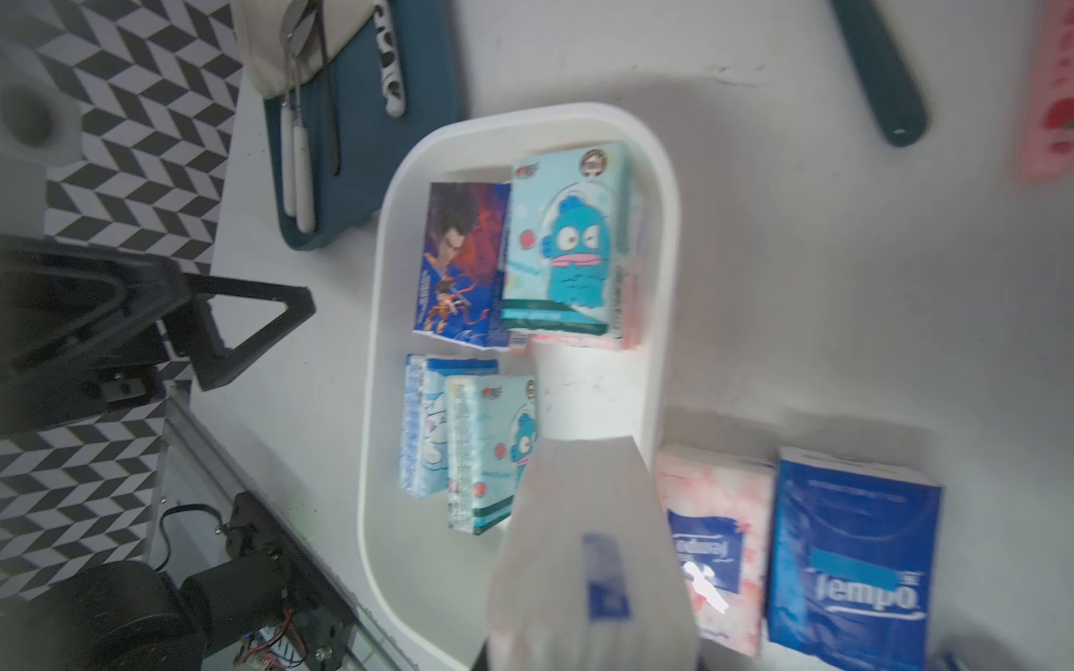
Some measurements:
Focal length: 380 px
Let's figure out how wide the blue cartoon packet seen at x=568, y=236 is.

~5.3 centimeters

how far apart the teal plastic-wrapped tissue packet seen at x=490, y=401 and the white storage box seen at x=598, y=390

~6.1 centimeters

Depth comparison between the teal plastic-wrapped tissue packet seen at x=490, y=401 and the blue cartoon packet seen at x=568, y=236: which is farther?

the teal plastic-wrapped tissue packet

